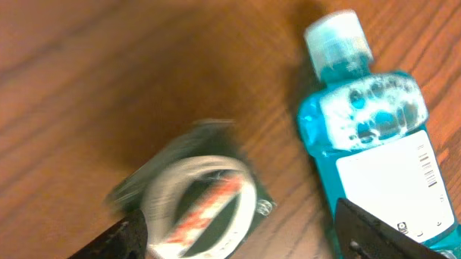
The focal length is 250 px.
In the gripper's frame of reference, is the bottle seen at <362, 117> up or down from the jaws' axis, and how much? It's 24 millimeters up.
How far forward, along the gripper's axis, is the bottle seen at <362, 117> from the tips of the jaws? Roughly 55 millimeters.
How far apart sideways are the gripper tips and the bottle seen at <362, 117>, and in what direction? Estimate: 71 millimeters right.
